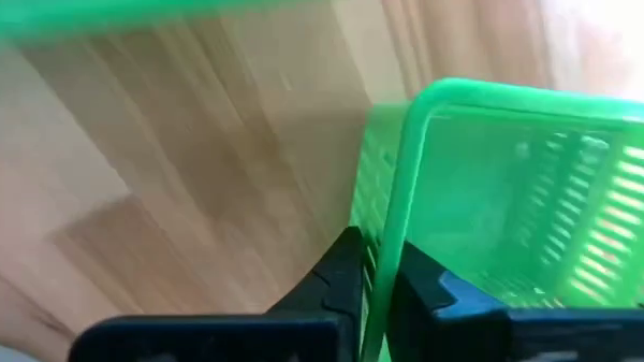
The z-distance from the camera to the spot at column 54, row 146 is 12.1 cm.
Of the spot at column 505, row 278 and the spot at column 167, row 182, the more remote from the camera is the spot at column 505, row 278.
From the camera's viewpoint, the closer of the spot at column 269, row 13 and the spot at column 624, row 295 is the spot at column 269, row 13.
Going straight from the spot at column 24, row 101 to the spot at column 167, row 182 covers 4.9 cm.
